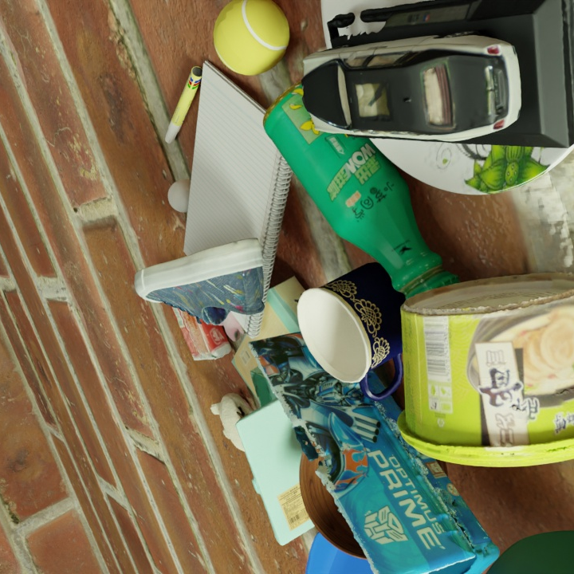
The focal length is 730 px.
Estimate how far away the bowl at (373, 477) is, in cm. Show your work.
Edge pixels: (340, 405), (441, 573)
True size across the view: about 19.3 cm
Size in pixels = sqrt((441 - 340)^2 + (573 - 405)^2) = 196 px
Depth = focal length * true size / size in pixels = 730 * 19.3 / 196 = 71.9 cm
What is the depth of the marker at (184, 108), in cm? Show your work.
Edge pixels: (200, 66), (168, 143)
True size across the view: about 9.5 cm
Size in pixels = sqrt((200 - 168)^2 + (143 - 66)^2) = 83 px
Depth = focal length * true size / size in pixels = 730 * 9.5 / 83 = 83.6 cm
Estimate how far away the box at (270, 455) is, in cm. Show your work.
Edge pixels: (257, 367), (306, 532)
True size across the view: about 19.2 cm
Size in pixels = sqrt((306 - 257)^2 + (532 - 367)^2) = 172 px
Depth = focal length * true size / size in pixels = 730 * 19.2 / 172 = 81.5 cm
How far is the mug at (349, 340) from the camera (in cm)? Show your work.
Edge pixels: (373, 262), (373, 399)
True size across the view: about 11.8 cm
Size in pixels = 399 - 262 = 137 px
Depth = focal length * true size / size in pixels = 730 * 11.8 / 137 = 62.9 cm
